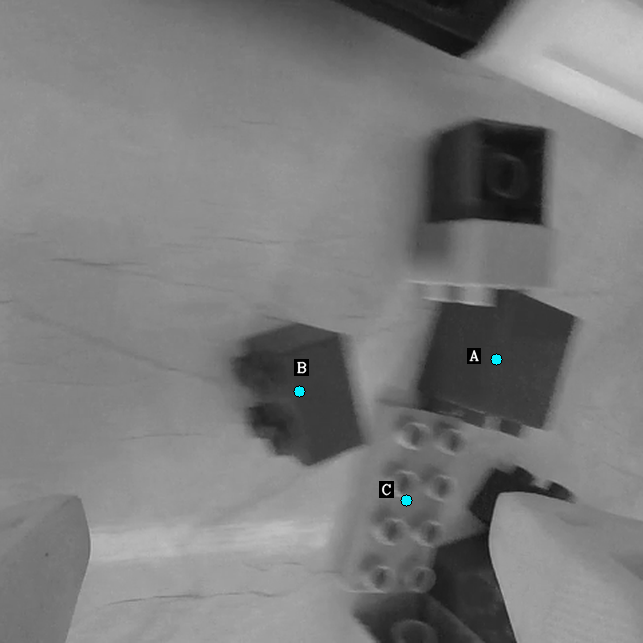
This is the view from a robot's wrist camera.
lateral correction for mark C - right
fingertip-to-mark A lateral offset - right 6.3 cm
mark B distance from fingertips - 4.3 cm
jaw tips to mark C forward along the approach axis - 6.3 cm
